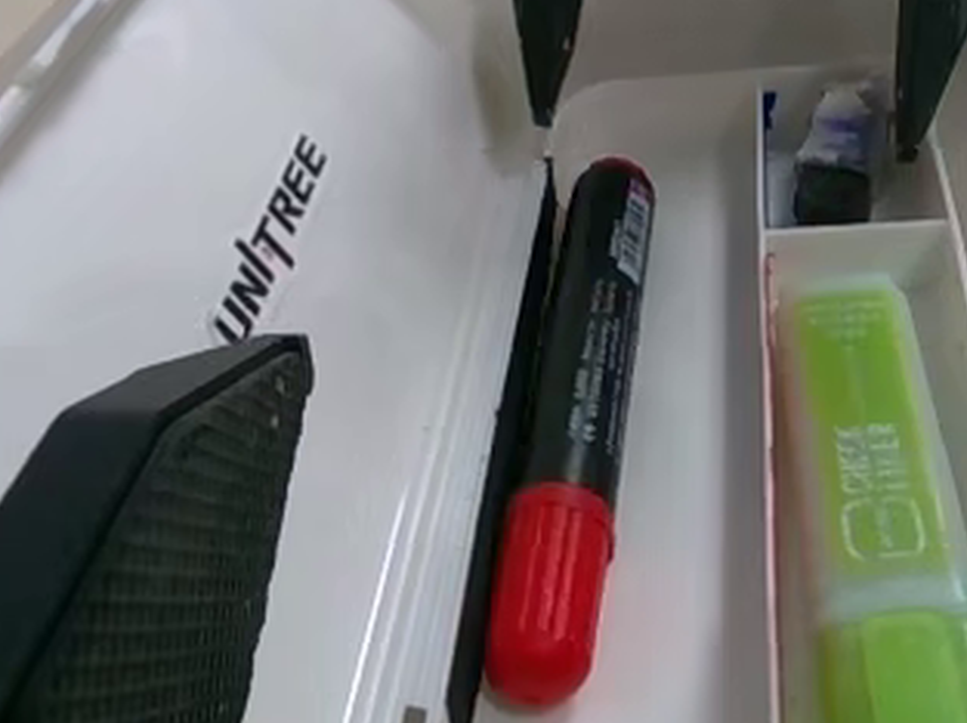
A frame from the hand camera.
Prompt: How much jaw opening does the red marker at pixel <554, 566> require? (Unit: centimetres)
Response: 1.6 centimetres

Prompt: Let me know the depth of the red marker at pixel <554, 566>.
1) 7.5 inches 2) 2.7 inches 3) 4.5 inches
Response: 1

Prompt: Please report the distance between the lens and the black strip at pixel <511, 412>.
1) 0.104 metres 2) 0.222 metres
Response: 2

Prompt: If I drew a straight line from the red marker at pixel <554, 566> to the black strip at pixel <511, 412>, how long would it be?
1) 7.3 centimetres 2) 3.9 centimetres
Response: 2

